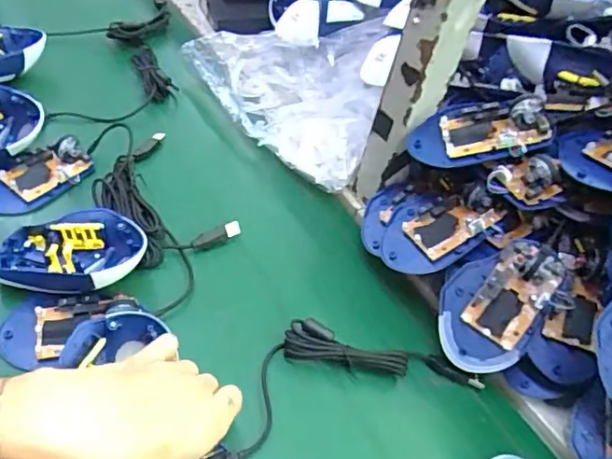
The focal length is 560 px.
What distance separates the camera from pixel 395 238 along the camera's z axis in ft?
1.609

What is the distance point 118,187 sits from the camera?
50.6 centimetres

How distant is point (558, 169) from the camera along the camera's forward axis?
0.437 metres

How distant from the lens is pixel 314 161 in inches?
22.48

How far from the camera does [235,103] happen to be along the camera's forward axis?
0.640 m

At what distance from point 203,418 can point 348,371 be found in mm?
148

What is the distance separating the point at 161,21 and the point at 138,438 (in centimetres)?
59.5

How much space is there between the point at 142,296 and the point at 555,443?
13.71 inches

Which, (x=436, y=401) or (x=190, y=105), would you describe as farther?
(x=190, y=105)

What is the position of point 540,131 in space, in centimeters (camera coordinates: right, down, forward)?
(18.0, -7.6, 44.7)

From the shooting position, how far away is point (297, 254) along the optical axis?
0.531 meters

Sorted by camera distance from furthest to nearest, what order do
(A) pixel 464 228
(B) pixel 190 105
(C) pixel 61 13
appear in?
(C) pixel 61 13 → (B) pixel 190 105 → (A) pixel 464 228

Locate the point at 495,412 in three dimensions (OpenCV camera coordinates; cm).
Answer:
(14.9, 14.4, 45.4)

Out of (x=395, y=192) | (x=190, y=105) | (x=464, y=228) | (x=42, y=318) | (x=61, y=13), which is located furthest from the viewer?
(x=61, y=13)

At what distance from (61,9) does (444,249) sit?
27.49 inches

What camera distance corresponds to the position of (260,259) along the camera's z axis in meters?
0.519

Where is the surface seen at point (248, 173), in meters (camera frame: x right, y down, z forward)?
(-0.059, -0.058, 0.574)

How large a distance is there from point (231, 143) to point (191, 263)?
0.163 metres

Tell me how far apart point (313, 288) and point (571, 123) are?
0.254 m

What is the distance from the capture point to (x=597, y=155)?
0.436 meters

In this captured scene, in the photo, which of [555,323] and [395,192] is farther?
[395,192]

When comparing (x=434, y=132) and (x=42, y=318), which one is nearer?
(x=42, y=318)

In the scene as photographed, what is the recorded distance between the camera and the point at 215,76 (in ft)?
2.167
